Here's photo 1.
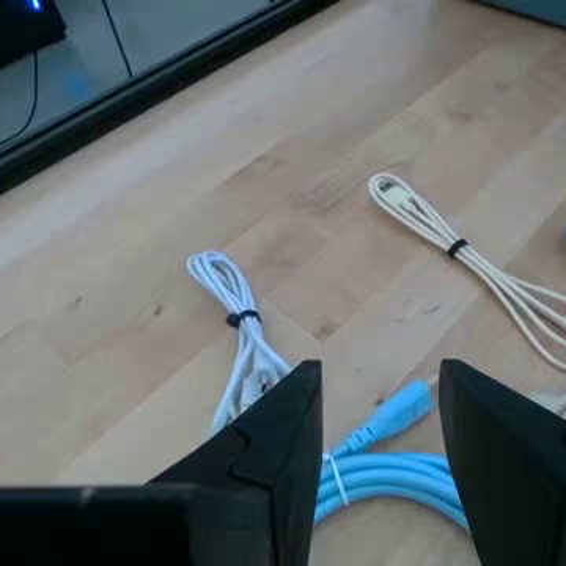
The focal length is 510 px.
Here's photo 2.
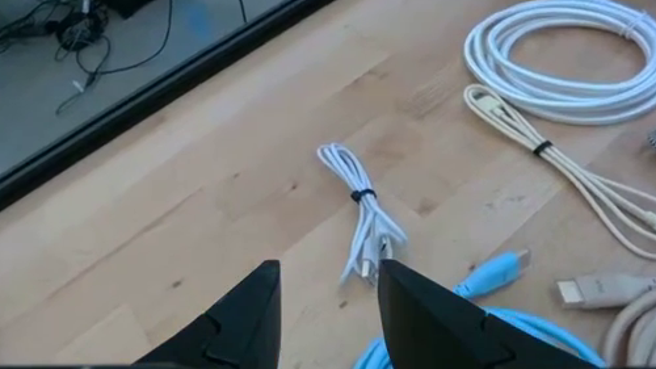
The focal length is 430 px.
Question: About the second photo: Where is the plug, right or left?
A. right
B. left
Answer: A

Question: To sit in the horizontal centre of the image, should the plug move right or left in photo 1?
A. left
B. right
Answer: A

